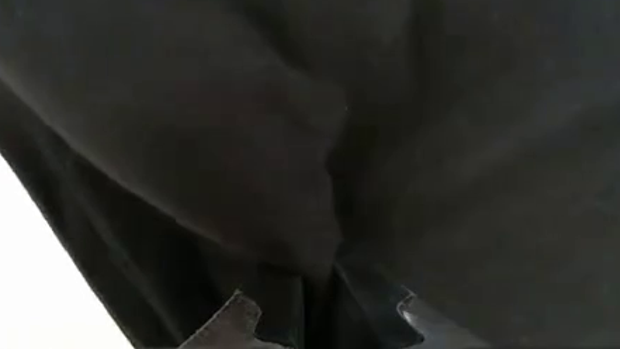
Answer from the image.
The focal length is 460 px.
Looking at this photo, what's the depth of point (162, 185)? 0.110 m
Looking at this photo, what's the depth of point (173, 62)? 0.111 m
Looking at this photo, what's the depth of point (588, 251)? 0.164 m
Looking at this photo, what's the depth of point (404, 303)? 0.072 m
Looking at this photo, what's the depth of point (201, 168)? 0.112 m
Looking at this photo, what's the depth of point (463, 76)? 0.137 m
